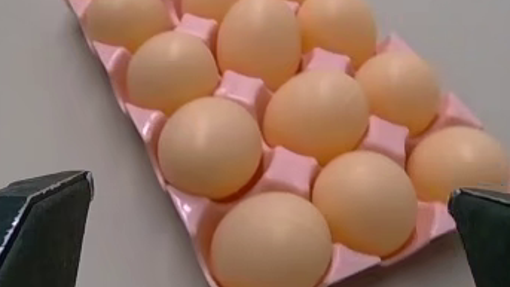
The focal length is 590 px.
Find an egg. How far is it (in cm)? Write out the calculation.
Pixel: (271, 247)
Opposite edges: (220, 223), (324, 275)
Apparent span = √((324 - 220)² + (275 - 223)²) = 116 px
True span ≈ 4.0 cm
Depth = focal length · true span / apparent span = 590 · 4.0 / 116 = 20.3 cm
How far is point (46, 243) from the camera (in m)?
0.078
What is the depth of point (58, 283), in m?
0.083
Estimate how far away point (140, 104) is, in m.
0.255
